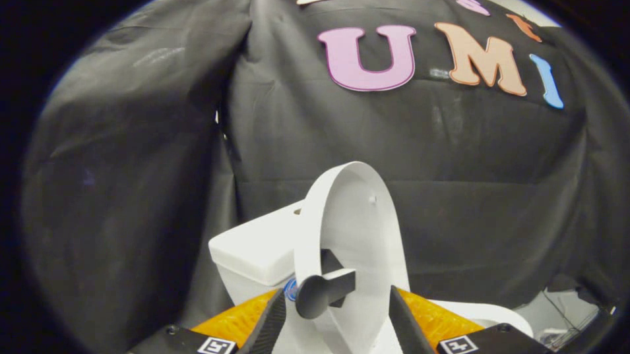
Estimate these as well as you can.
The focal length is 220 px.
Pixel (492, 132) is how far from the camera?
I'd say 0.513 meters.
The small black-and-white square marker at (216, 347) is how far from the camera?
I'd say 0.054 meters.
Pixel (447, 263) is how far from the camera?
I'd say 0.587 meters.
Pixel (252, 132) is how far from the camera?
I'd say 0.670 meters.
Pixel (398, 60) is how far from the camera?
I'd say 0.545 meters.
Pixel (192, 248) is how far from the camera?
I'd say 0.448 meters.
